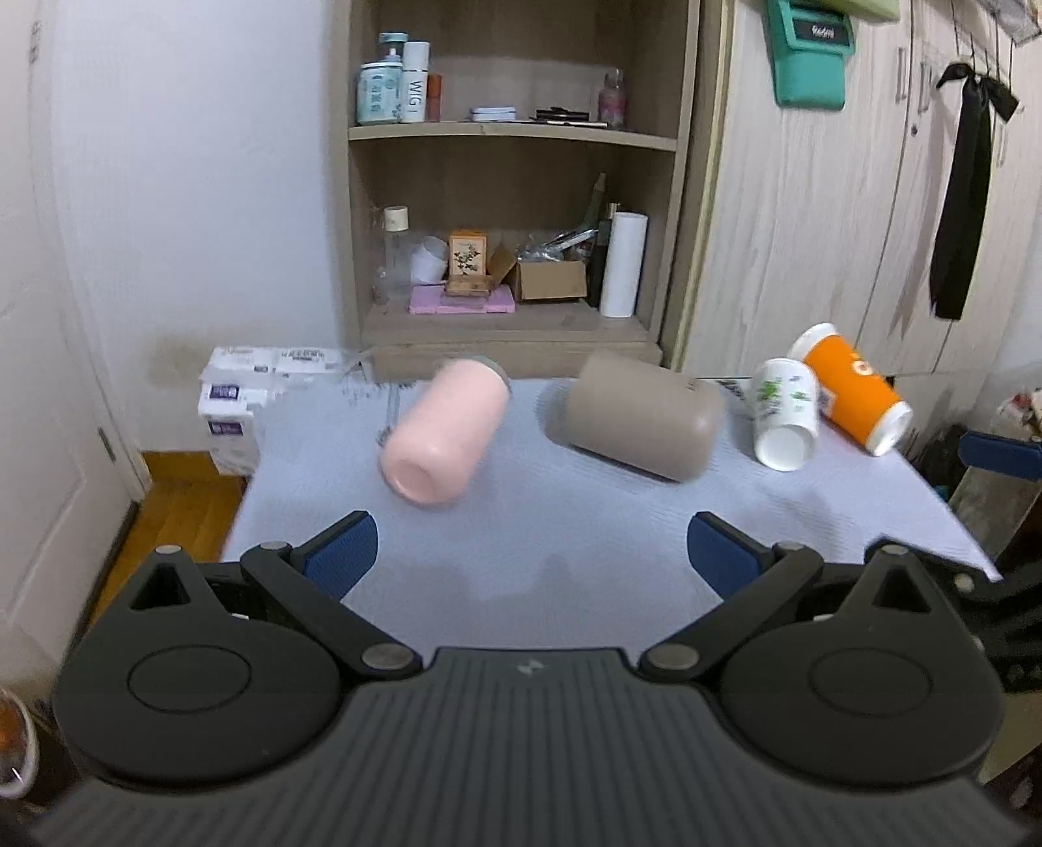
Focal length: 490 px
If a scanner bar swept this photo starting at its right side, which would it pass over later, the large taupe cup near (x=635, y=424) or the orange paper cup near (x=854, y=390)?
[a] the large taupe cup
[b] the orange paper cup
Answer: [a] the large taupe cup
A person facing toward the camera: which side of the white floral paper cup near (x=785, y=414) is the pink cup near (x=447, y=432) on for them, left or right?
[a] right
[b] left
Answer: [a] right
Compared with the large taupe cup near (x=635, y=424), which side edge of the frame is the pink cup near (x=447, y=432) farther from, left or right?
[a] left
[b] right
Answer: [b] right
